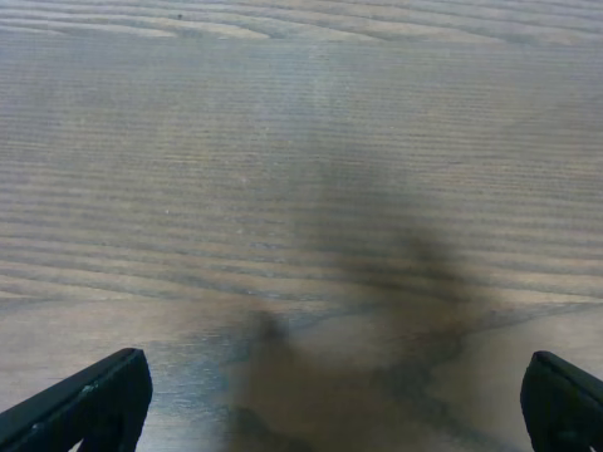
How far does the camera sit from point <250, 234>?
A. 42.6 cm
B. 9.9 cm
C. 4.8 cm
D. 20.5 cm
D
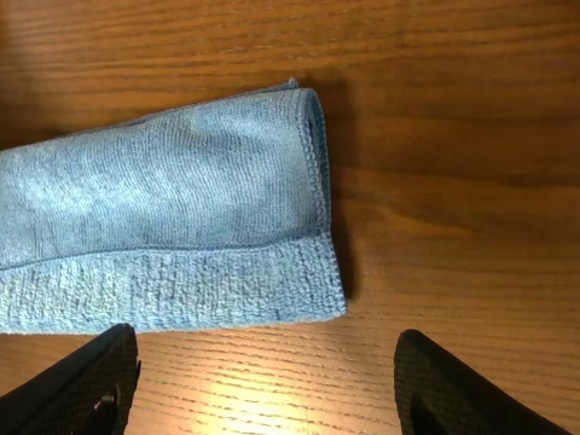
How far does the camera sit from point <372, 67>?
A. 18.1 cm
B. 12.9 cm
A
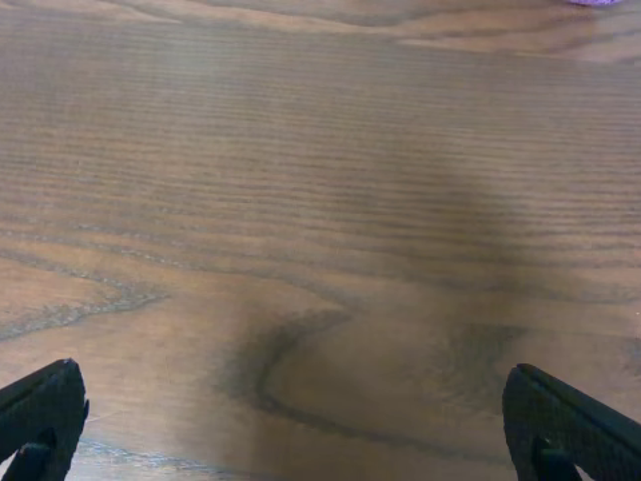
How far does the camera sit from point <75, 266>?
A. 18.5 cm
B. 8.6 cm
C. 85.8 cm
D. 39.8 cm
A
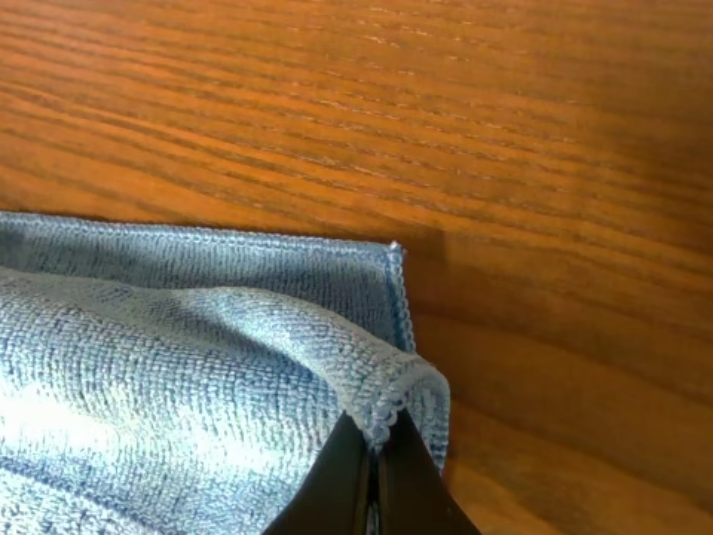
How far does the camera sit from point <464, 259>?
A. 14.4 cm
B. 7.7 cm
A
